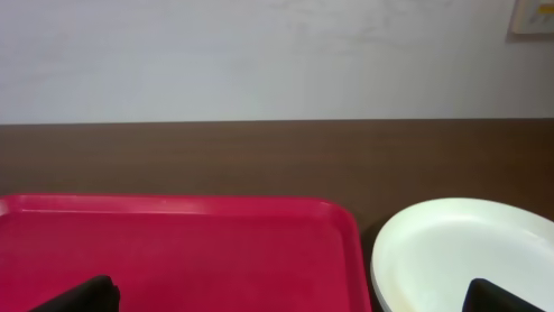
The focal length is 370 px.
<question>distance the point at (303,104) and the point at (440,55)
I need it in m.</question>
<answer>The segment joining the point at (303,104) and the point at (440,55) has a length of 0.231 m.</answer>
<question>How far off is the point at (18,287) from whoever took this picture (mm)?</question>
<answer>Seen from the camera, the point at (18,287) lies at a depth of 318 mm.</answer>
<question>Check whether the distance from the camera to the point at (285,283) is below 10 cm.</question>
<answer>No.</answer>
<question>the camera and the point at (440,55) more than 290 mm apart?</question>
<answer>Yes.</answer>
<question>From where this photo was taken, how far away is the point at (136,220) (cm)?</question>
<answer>From the lens, the point at (136,220) is about 39.7 cm away.</answer>
